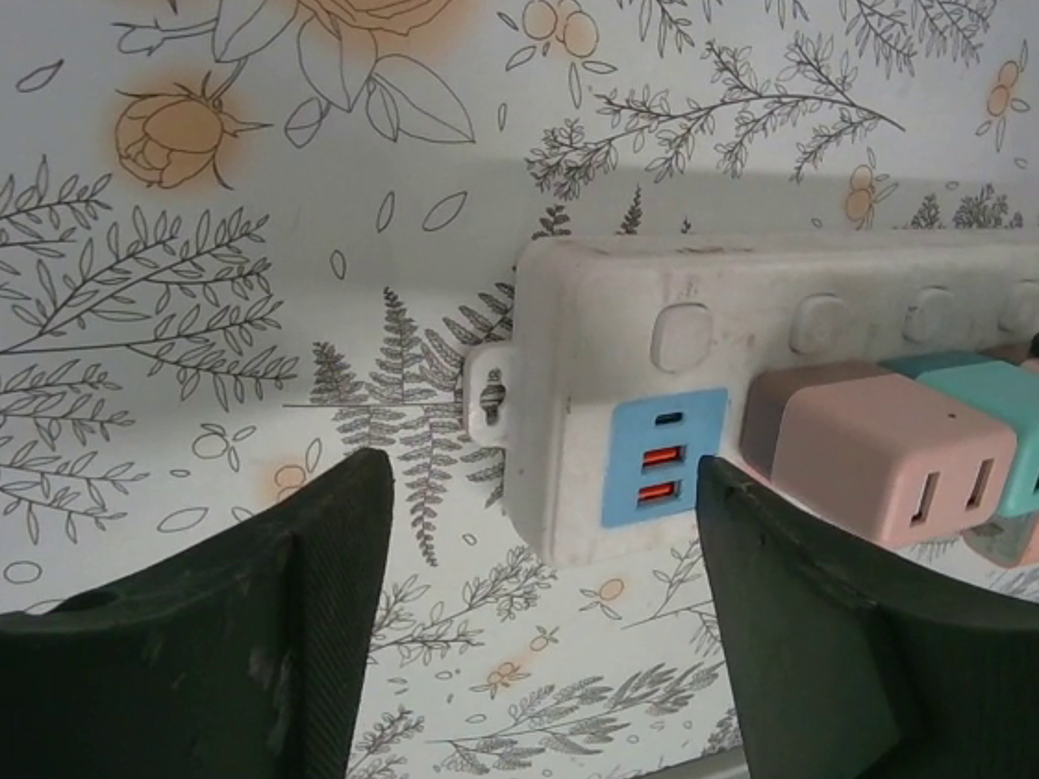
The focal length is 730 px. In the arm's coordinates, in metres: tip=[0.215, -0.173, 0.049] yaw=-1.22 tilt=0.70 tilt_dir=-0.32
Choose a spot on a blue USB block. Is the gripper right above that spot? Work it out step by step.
Blue USB block: pixel (660, 437)
Spot straight below the gripper: (476, 408)
Error right in the image ≈ 0.037 m
Error up in the image ≈ -0.005 m
Image right, in the arm's axes = (cos(yaw), sin(yaw)) = (cos(-1.22), sin(-1.22)) = (0.344, -0.939)
Image up, in the arm's axes = (-sin(yaw), cos(yaw)) = (0.939, 0.344)
Move = error right × image right + error up × image up = 0.037 × (0.344, -0.939) + (-0.005) × (0.939, 0.344) = (0.008, -0.036) m
New position = tip + move = (0.215, -0.173) + (0.008, -0.036) = (0.223, -0.209) m
Length of the move = √(0.008² + (-0.036)²) = 0.037 m
Lined up (within 0.02 m)? 0.037 ≥ 0.02, so no
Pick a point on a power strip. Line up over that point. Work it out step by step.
Power strip: pixel (643, 335)
Spot straight below the gripper: (476, 408)
Error right in the image ≈ 0.030 m
Error up in the image ≈ 0.022 m
Image right, in the arm's axes = (cos(yaw), sin(yaw)) = (cos(-1.22), sin(-1.22)) = (0.344, -0.939)
Image up, in the arm's axes = (-sin(yaw), cos(yaw)) = (0.939, 0.344)
Move = error right × image right + error up × image up = 0.030 × (0.344, -0.939) + 0.022 × (0.939, 0.344) = (0.031, -0.021) m
New position = tip + move = (0.215, -0.173) + (0.031, -0.021) = (0.246, -0.194) m
Length of the move = √(0.031² + (-0.021)²) = 0.037 m
Lined up before the move (within 0.02 m)? 0.037 ≥ 0.02, so no
